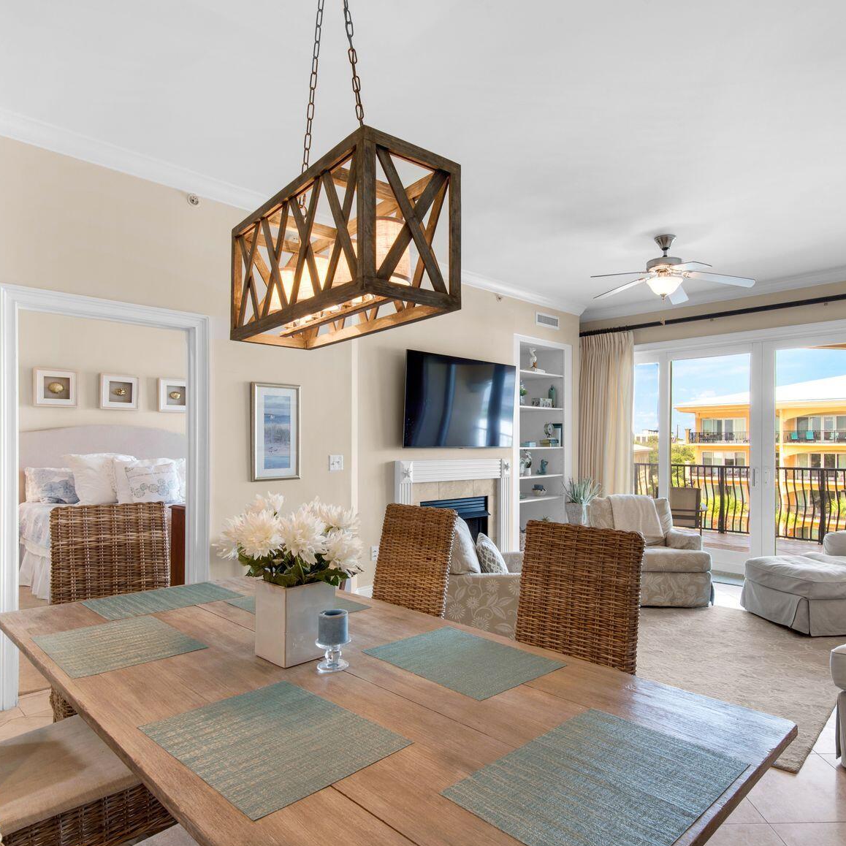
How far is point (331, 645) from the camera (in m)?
1.581
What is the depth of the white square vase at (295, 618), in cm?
164.2
